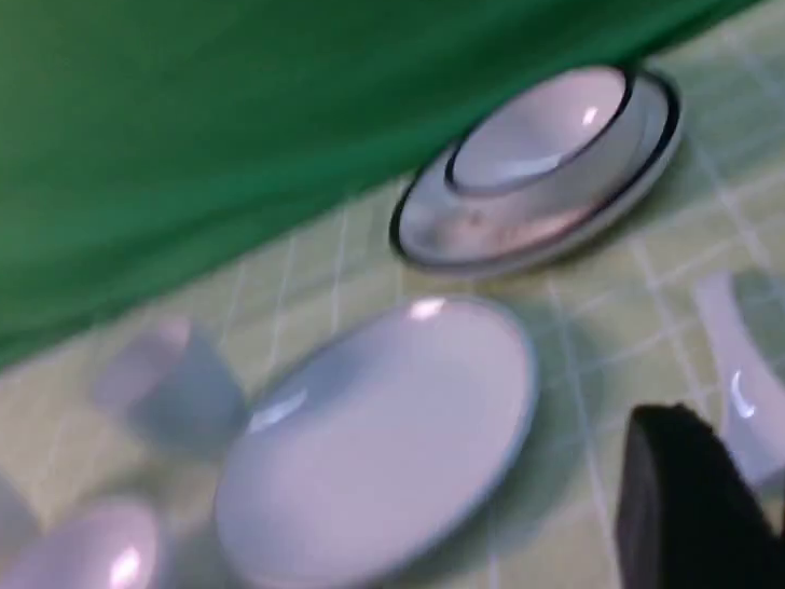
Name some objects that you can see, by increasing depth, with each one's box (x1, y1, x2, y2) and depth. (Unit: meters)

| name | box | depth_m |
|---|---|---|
| white plate | [215, 297, 538, 589] | 0.480 |
| white cup | [92, 317, 248, 460] | 0.515 |
| white bowl | [444, 66, 646, 213] | 0.554 |
| white plate | [389, 71, 684, 278] | 0.606 |

